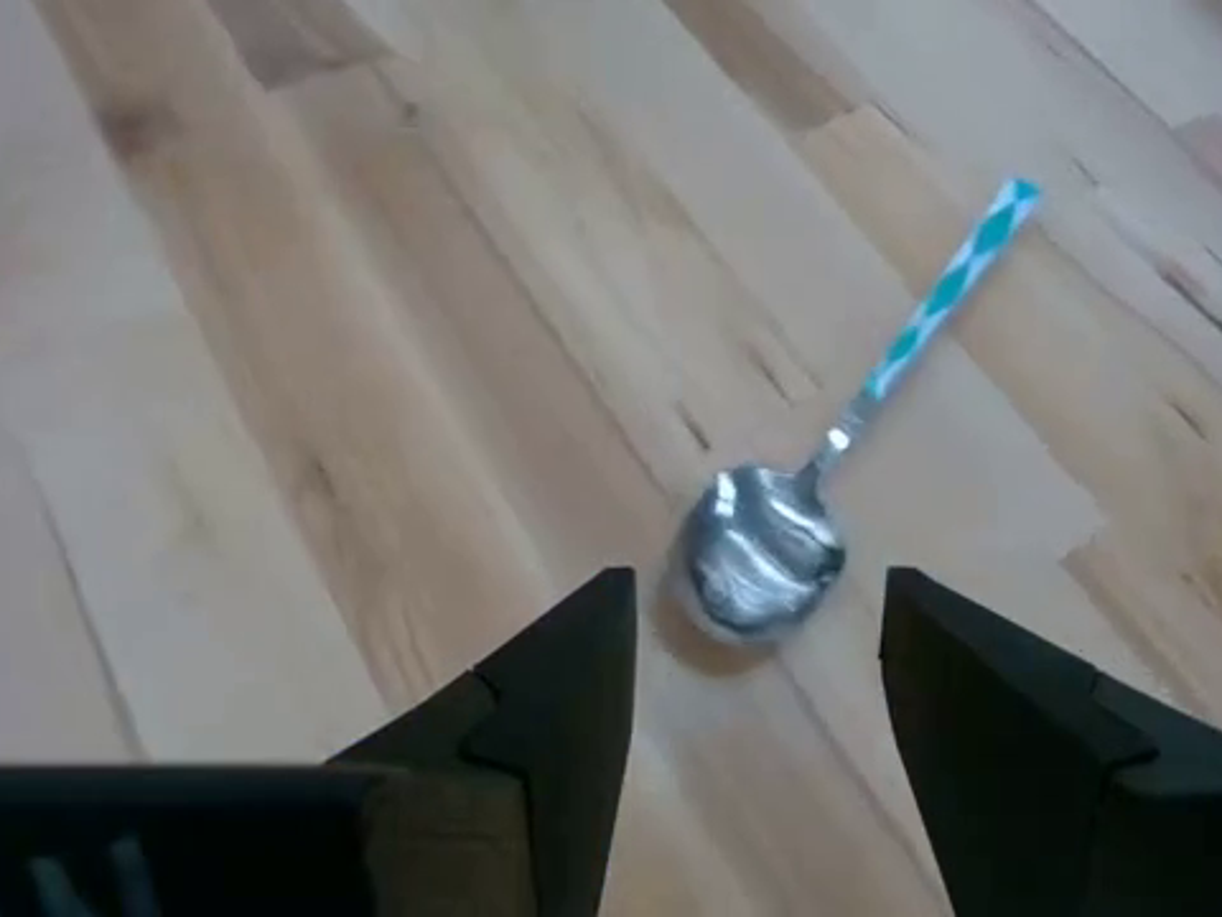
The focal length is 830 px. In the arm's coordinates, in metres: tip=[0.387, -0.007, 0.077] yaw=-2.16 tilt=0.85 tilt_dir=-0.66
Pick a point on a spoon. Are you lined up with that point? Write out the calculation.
Spoon: pixel (762, 554)
Spot straight below the gripper: (705, 716)
Gap right in the image ≈ 0.011 m
Gap up in the image ≈ 0.032 m
Image right, in the arm's axes = (cos(yaw), sin(yaw)) = (cos(-2.16), sin(-2.16)) = (-0.556, -0.831)
Image up, in the arm's axes = (-sin(yaw), cos(yaw)) = (0.831, -0.556)
Move = gap right * image right + gap up * image up = 0.011 * (-0.556, -0.831) + 0.032 * (0.831, -0.556) = (0.020, -0.027) m
Target = tip + move = (0.387, -0.007) + (0.020, -0.027) = (0.407, -0.034) m
Distance to move = sqrt(0.020^2 + (-0.027)^2) = 0.034 m
Lined up (within 0.02 m)? 0.034 >= 0.02, so no
